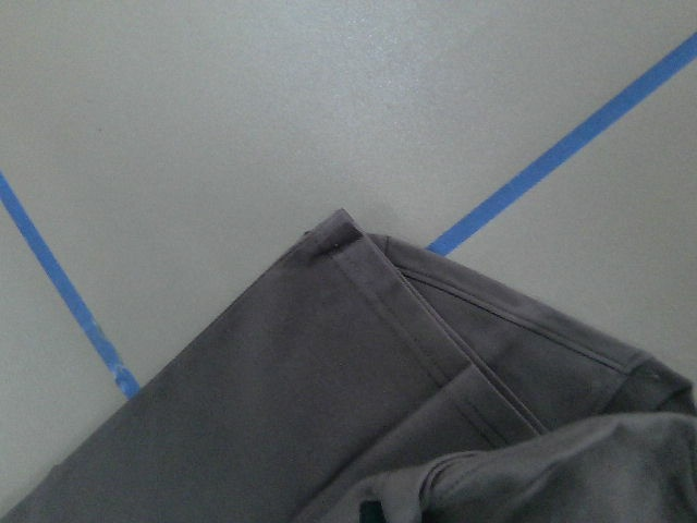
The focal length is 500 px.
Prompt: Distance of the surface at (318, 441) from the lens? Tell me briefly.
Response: Measured from the camera, the surface at (318, 441) is 10.2in away.

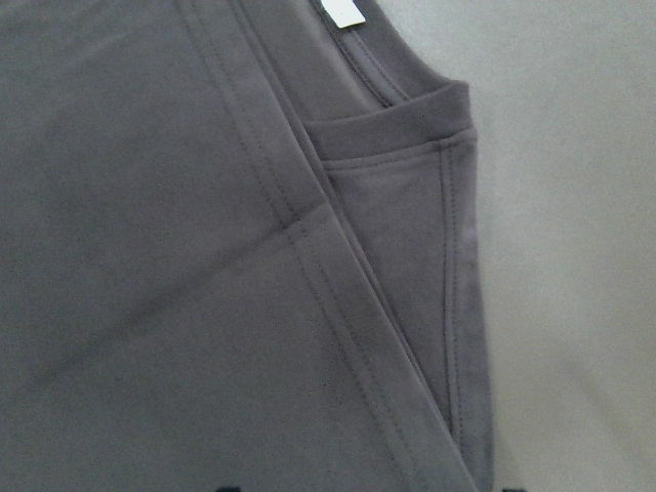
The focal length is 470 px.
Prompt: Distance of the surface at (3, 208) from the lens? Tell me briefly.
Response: Measured from the camera, the surface at (3, 208) is 7.8in away.

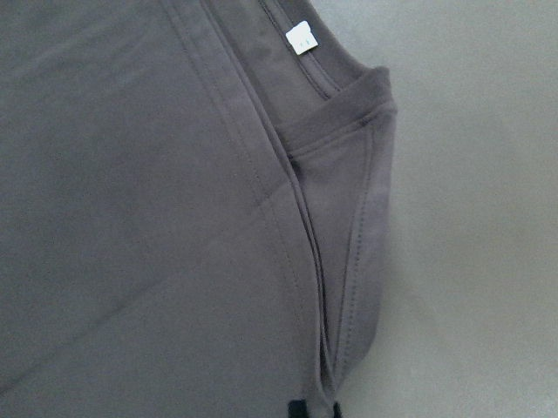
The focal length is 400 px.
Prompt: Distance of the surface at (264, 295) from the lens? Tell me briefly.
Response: Measured from the camera, the surface at (264, 295) is 8.6in away.

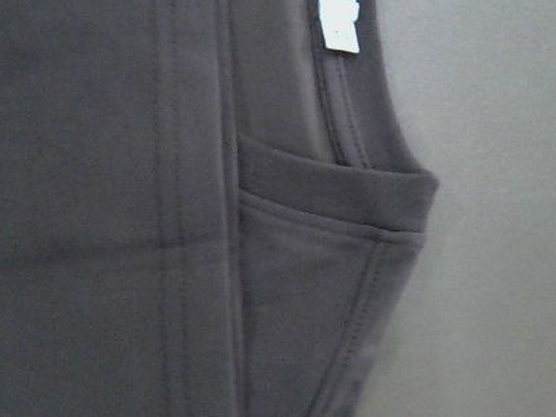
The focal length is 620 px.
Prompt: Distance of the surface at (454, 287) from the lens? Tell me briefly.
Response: Measured from the camera, the surface at (454, 287) is 7.9in away.

